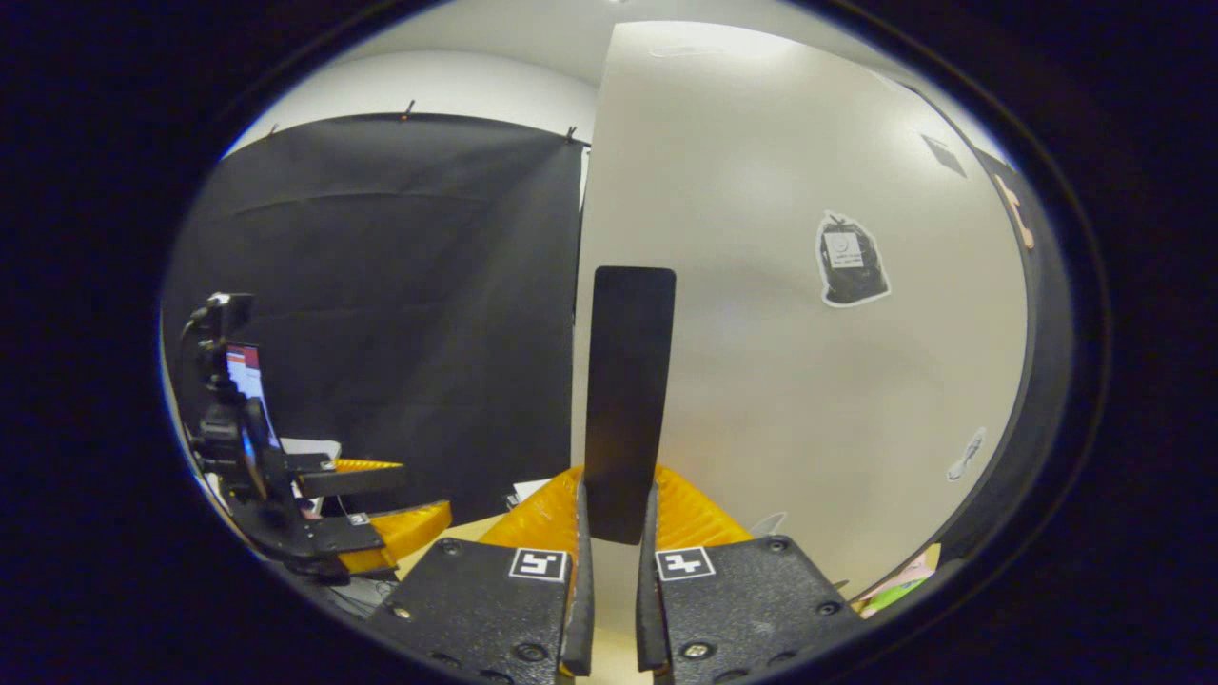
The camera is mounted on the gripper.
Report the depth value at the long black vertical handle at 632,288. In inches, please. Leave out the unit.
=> 4.8
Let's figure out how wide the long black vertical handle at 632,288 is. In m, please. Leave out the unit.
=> 0.034
